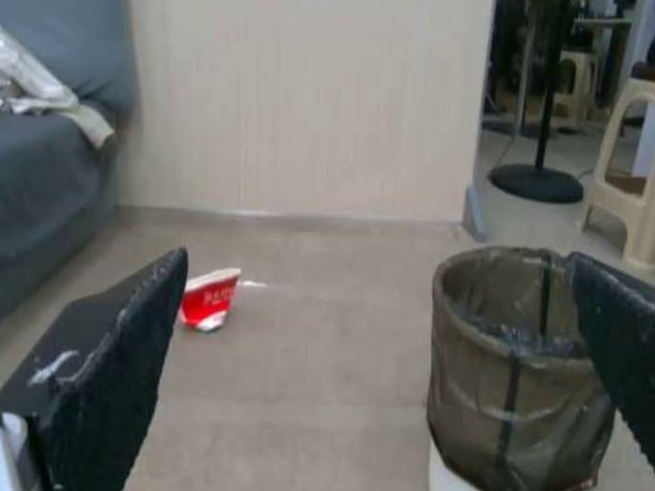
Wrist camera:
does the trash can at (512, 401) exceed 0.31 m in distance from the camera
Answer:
yes
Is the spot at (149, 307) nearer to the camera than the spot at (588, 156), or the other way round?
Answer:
the spot at (149, 307)
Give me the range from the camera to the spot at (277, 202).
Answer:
1.50 m
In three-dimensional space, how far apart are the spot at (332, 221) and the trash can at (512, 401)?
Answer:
1.04 m
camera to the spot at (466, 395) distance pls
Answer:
0.52 m
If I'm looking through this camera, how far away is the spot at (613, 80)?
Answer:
3.80 m
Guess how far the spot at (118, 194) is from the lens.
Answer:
1.45 m
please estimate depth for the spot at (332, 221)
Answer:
1.49 m
